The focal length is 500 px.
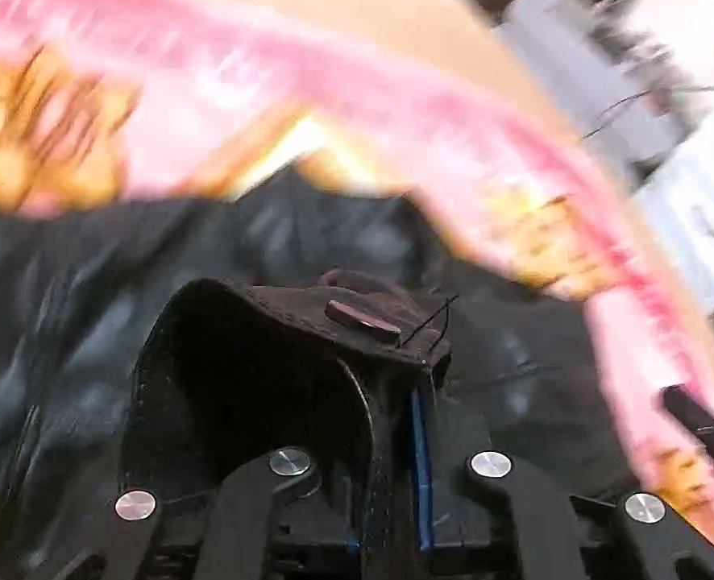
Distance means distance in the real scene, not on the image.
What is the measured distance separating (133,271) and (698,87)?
2.022 m

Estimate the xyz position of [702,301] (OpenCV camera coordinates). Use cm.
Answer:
(106.9, 5.7, 128.2)

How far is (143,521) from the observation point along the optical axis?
6.5cm

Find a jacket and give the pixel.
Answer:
(309, 324)

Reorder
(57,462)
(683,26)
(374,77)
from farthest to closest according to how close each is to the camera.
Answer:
(683,26), (374,77), (57,462)

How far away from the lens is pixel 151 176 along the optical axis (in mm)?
344

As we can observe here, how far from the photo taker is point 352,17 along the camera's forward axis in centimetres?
79.4

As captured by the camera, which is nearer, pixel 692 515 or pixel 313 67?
pixel 692 515

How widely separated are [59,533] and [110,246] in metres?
0.155

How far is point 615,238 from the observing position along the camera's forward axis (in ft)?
2.100

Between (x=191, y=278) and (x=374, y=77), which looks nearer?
(x=191, y=278)

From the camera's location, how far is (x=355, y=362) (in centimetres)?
10.3

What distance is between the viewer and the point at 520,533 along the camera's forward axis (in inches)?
2.48

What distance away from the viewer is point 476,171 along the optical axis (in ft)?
1.971

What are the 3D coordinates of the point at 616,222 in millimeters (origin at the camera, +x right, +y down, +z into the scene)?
(407, -101, 705)

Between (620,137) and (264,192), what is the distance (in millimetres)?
1666

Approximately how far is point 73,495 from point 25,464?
26 millimetres

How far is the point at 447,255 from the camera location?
41.0cm
